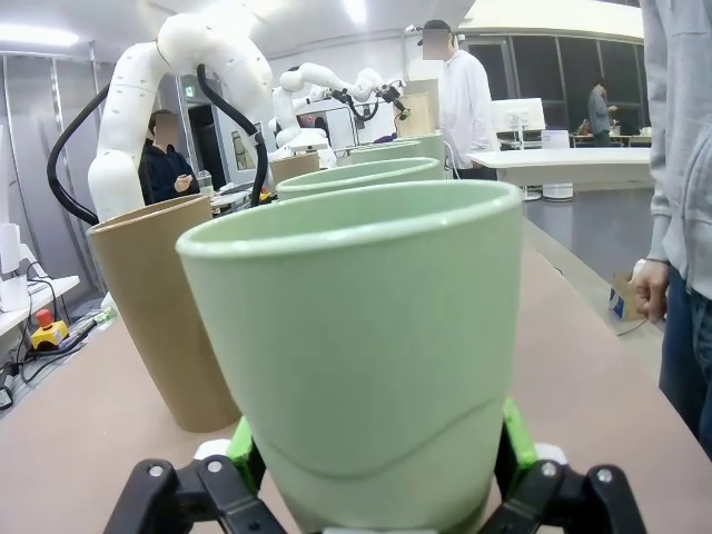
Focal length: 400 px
the surface at 66,221/the surface at 692,300 closer to camera	the surface at 692,300
the surface at 272,25/the surface at 508,42 closer to camera	the surface at 272,25
the surface at 78,73/the surface at 299,23 closer to camera	the surface at 78,73
the surface at 427,253 camera distance	0.06 meters
the surface at 508,42 distance from the surface at 78,73	5.75 meters
Euclidean distance the surface at 66,221 to the surface at 427,253	4.03 meters
dist the surface at 299,23 to the surface at 272,25	0.38 meters
